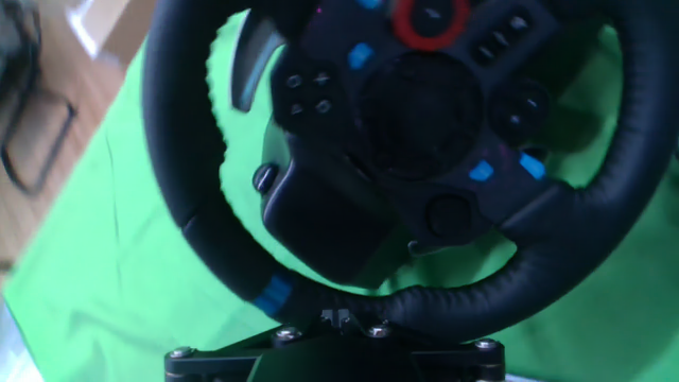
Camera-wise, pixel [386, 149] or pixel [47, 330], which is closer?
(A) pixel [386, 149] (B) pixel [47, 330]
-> (A)
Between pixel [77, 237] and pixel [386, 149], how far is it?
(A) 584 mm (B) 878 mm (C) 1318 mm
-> (A)
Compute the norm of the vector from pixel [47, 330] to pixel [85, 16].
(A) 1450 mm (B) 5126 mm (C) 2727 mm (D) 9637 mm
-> (A)
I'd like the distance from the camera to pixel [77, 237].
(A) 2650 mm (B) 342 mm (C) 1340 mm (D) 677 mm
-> (D)
